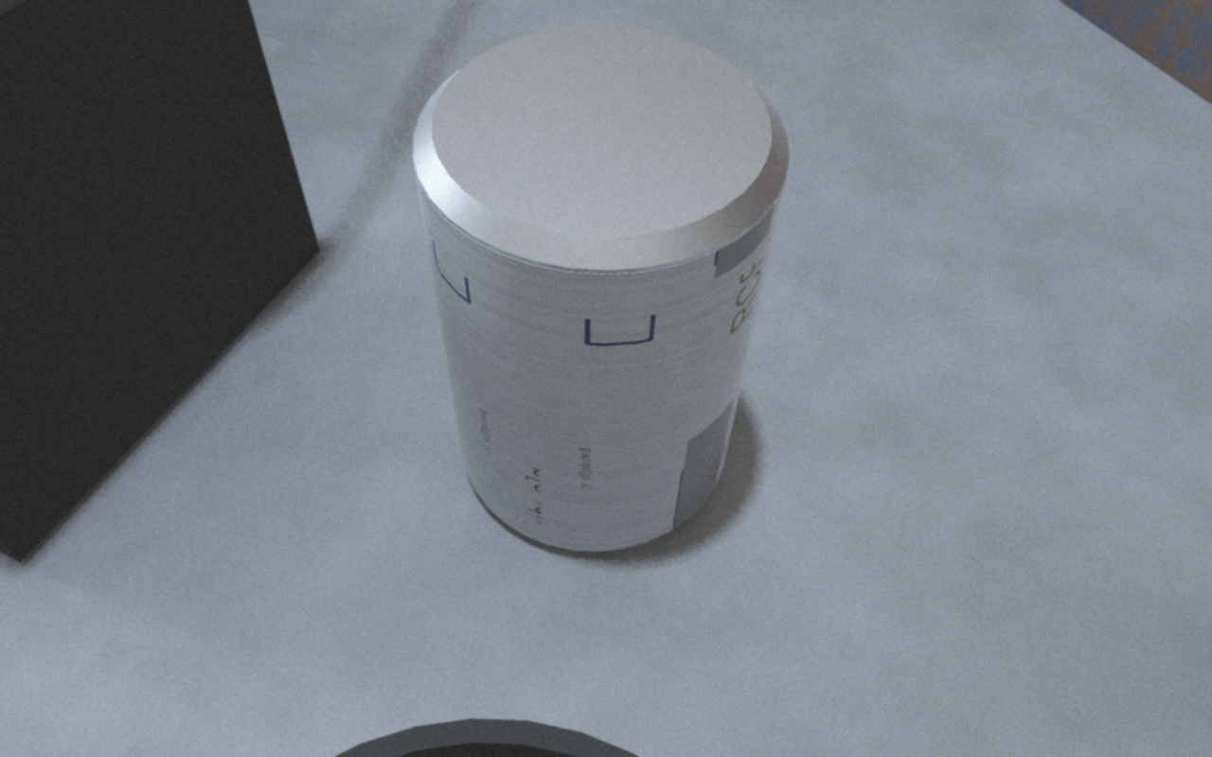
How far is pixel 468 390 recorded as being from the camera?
21.8 centimetres

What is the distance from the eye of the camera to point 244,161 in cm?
26.8

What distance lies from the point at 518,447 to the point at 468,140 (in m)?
0.070

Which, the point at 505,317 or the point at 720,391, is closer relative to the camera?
the point at 505,317

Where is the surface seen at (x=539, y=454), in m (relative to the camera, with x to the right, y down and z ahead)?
(-0.015, 0.017, 0.217)

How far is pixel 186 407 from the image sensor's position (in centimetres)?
27.8

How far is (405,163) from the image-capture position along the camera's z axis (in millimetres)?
348

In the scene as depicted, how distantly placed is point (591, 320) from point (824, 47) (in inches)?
10.67

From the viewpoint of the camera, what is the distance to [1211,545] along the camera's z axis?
258 millimetres

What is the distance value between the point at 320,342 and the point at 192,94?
0.269 feet

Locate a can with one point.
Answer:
(597, 272)

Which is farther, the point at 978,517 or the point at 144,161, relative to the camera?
the point at 978,517

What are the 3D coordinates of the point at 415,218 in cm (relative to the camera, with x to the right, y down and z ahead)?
(-6.5, -5.5, 33.0)

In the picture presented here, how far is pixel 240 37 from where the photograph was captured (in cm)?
24.9

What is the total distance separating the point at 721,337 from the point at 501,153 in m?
0.057

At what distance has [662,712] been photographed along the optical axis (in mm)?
227

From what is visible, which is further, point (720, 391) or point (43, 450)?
point (43, 450)

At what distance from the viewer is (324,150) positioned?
351 mm
